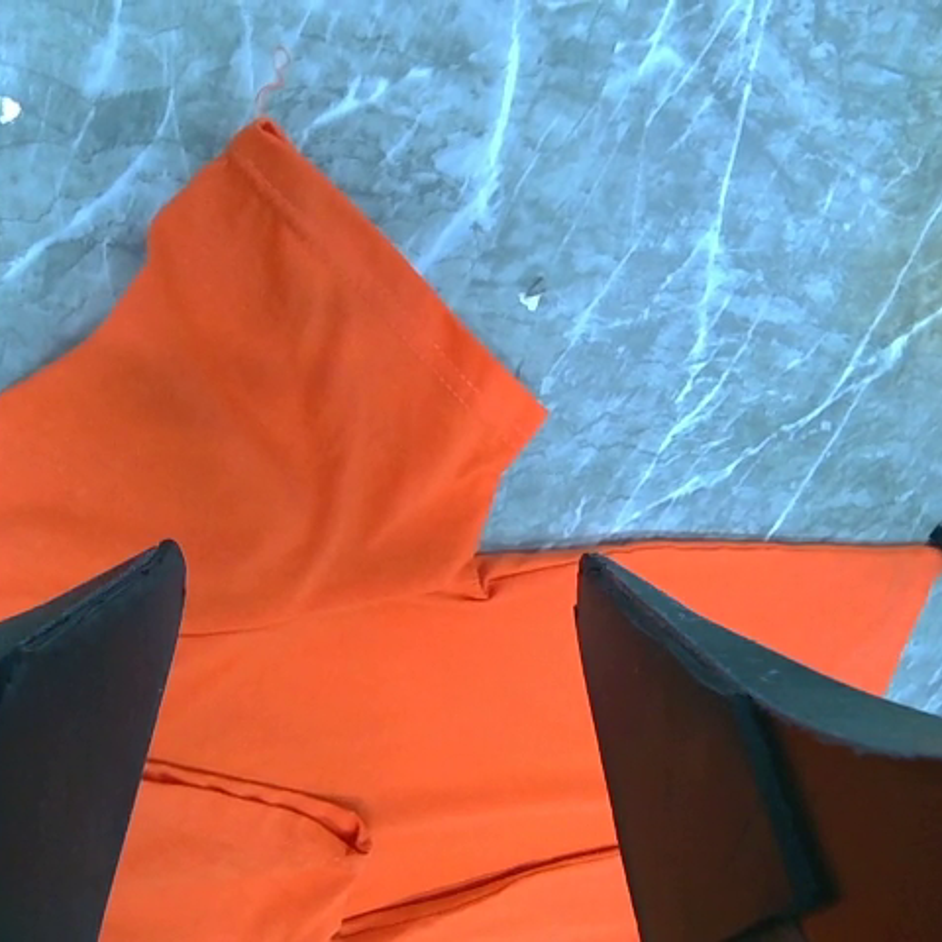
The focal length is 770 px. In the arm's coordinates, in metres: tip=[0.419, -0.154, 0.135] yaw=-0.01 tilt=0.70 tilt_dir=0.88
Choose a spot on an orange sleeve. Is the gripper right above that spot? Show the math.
Orange sleeve: pixel (281, 407)
Spot straight below the gripper: (219, 414)
Error right in the picture ≈ 0.021 m
Error up in the picture ≈ 0.000 m
Picture right, in the arm's axes = (cos(yaw), sin(yaw)) = (cos(-0.01), sin(-0.01)) = (1.000, -0.010)
Picture up, in the arm's axes = (-sin(yaw), cos(yaw)) = (0.010, 1.000)
Move = error right · picture right + error up · picture up = 0.021 · (1.000, -0.010) + 0.000 · (0.010, 1.000) = (0.021, 0.000) m
Target = tip + move = (0.419, -0.154) + (0.021, 0.000) = (0.440, -0.154) m
Length of the move = √(0.021² + 0.000²) = 0.021 m
Lined up (within 0.02 m)? 0.021 ≥ 0.02, so no
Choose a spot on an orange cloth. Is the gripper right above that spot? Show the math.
Orange cloth: pixel (373, 774)
Spot straight below the gripper: (219, 414)
Error right in the picture ≈ 0.056 m
Error up in the picture ≈ -0.174 m
Picture right, in the arm's axes = (cos(yaw), sin(yaw)) = (cos(-0.01), sin(-0.01)) = (1.000, -0.010)
Picture up, in the arm's axes = (-sin(yaw), cos(yaw)) = (0.010, 1.000)
Move = error right · picture right + error up · picture up = 0.056 · (1.000, -0.010) + (-0.174) · (0.010, 1.000) = (0.054, -0.175) m
Target = tip + move = (0.419, -0.154) + (0.054, -0.175) = (0.473, -0.329) m
Length of the move = √(0.054² + (-0.175)²) = 0.183 m
Lined up (within 0.02 m)? 0.183 ≥ 0.02, so no
